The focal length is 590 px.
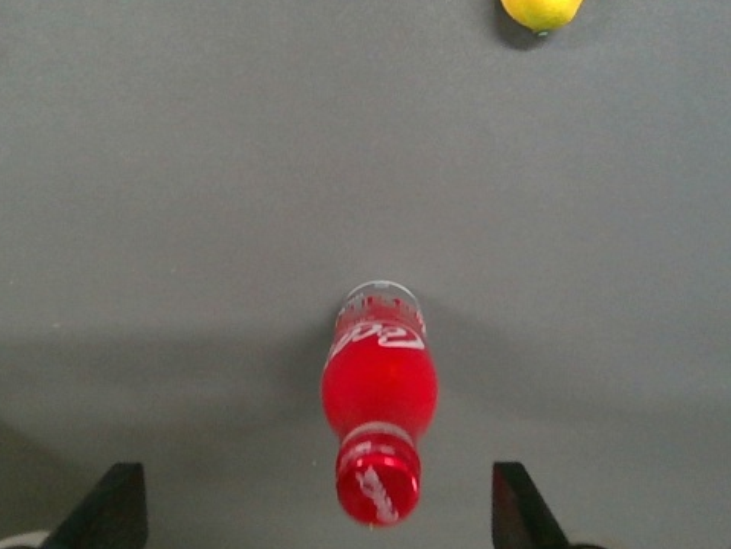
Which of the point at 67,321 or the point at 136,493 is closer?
the point at 136,493

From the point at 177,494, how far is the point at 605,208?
33.1 centimetres

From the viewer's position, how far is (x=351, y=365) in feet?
0.80

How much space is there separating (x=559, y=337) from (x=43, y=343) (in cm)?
32.8

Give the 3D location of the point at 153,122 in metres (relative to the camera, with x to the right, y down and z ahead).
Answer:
(-0.126, -0.090, 0.343)

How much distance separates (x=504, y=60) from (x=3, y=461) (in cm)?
41.2

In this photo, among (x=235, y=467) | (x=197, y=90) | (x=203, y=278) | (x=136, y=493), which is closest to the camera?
(x=136, y=493)

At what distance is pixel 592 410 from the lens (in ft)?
1.24

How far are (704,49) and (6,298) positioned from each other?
1.454 ft

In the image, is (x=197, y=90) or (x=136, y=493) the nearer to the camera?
(x=136, y=493)

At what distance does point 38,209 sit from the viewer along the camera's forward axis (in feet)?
1.16

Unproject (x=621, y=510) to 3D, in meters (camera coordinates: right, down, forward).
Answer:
(0.169, 0.156, 0.391)

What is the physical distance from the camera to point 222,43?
0.33 m

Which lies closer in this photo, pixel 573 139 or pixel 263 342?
pixel 573 139

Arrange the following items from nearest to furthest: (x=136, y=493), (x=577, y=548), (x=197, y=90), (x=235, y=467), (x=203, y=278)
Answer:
(x=577, y=548), (x=136, y=493), (x=197, y=90), (x=203, y=278), (x=235, y=467)

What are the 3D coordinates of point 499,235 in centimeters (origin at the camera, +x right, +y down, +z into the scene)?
(8.0, -2.3, 35.4)

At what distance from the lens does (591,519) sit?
39.2 cm

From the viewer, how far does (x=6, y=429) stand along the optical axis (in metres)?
0.39

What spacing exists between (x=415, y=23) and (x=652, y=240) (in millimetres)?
189

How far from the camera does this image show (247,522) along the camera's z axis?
397 mm

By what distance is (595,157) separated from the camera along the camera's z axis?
13.55 inches

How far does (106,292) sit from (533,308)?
10.48 inches

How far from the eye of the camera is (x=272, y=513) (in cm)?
39.5
